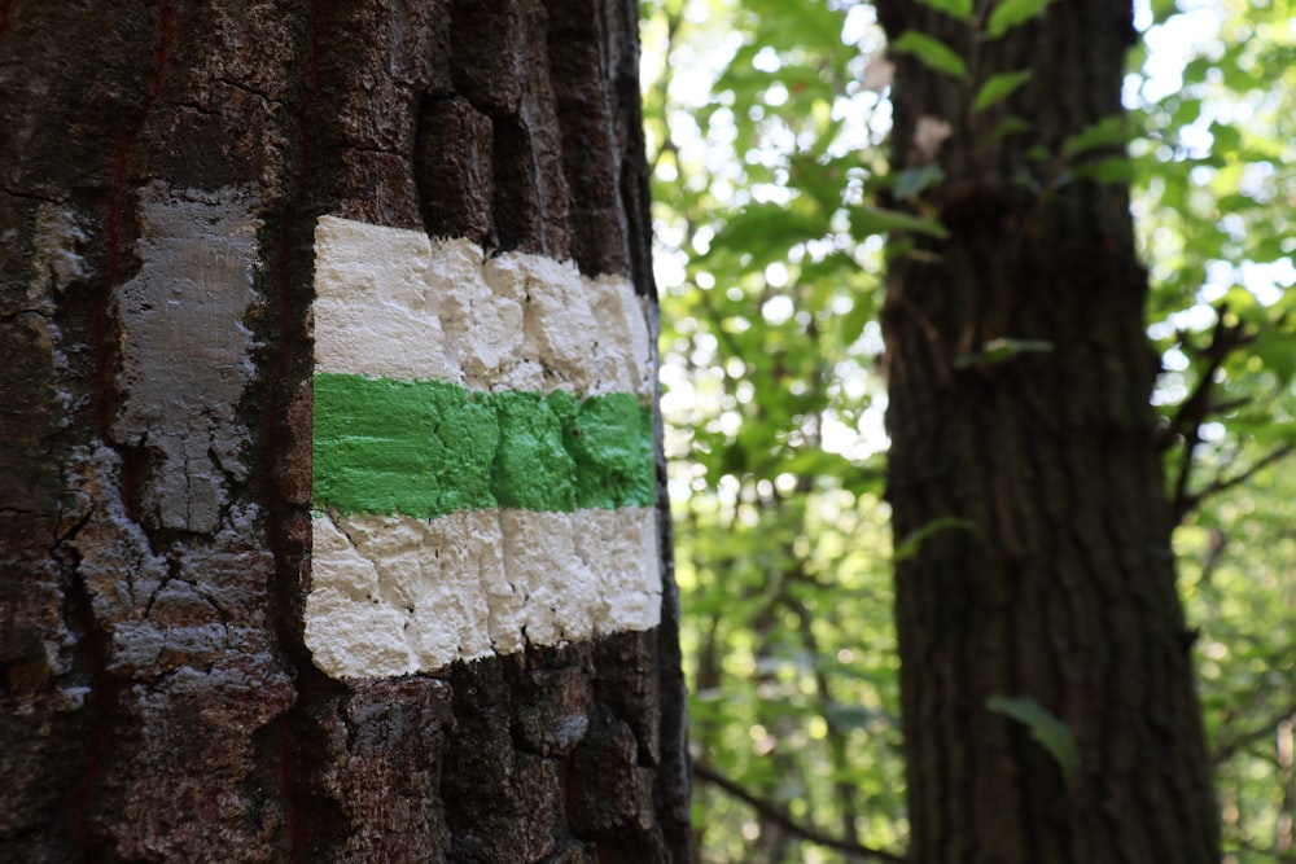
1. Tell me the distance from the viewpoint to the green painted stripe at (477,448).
I'd estimate 0.356 m.
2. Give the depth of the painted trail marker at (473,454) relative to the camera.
0.355 m or so.
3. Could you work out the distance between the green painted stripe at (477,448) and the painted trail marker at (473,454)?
Somewhere around 0.002 m.
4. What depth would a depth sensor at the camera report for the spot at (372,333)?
Depth: 0.342 m.
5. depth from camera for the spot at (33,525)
Maybe 0.311 m.
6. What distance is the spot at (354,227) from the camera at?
Looks like 0.344 m.
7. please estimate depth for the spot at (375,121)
It's about 0.350 m away.
